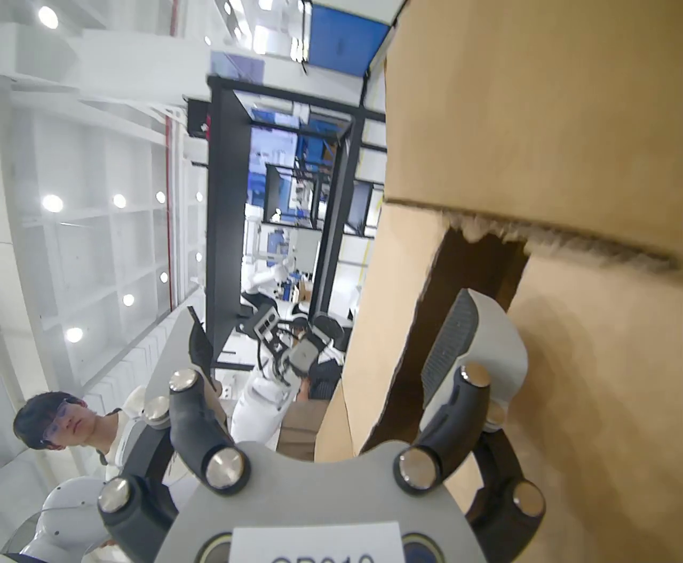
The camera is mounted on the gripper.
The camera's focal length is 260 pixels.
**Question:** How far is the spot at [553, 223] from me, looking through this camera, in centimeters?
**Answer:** 7.9 cm

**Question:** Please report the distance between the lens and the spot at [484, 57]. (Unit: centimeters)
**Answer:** 9.8 cm

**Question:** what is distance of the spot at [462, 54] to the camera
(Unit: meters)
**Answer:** 0.111 m

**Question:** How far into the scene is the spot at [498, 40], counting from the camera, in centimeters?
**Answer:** 8.9 cm

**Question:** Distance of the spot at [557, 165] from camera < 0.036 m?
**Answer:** No

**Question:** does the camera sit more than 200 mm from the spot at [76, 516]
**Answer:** Yes

